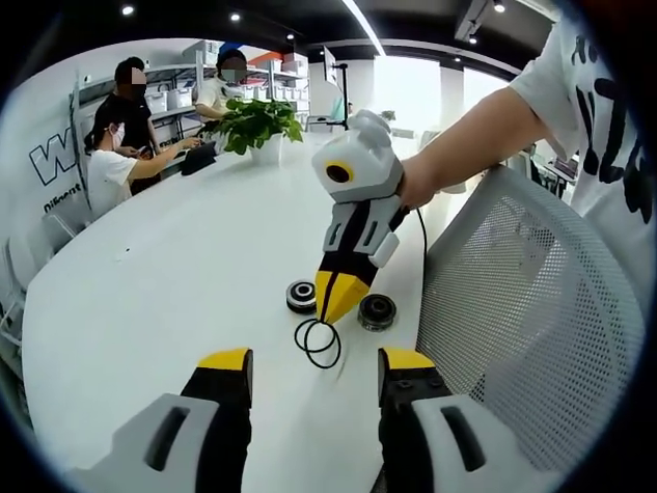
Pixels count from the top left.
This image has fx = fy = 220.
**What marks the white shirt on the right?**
Large black brushstroke-like markings

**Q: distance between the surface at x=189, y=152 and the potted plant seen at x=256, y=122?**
0.400 m

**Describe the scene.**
A wide-angle view shows a long white table in a bright room with a dark ceiling. A person on the right holds a white, black and yellow gripper device over two small round metallic parts and a thin black loop. In the background, three people are gathered near a leafy green plant and storage shelves.

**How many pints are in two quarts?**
There are four pints in two quarts.

